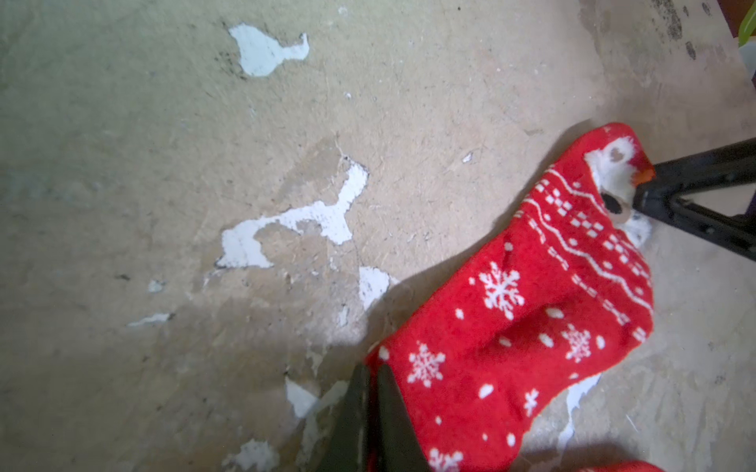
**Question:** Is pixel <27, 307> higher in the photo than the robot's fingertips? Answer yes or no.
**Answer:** Yes

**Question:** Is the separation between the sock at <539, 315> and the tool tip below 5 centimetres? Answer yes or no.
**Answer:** No

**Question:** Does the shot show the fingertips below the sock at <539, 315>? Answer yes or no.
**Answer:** Yes

